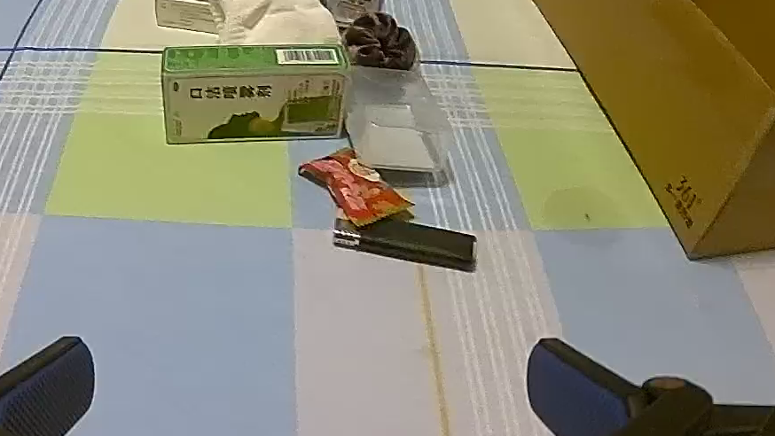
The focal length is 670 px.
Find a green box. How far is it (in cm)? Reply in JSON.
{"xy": [218, 90], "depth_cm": 39.5}
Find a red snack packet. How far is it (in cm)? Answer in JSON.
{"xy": [351, 182], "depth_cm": 38.2}
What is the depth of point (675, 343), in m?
0.332
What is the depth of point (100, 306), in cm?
32.7
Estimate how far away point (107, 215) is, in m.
0.371
